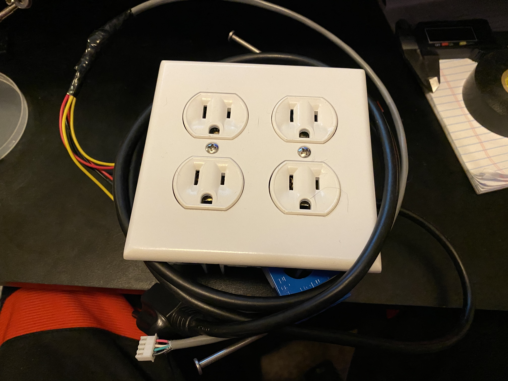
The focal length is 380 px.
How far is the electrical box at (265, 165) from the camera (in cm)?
19.7
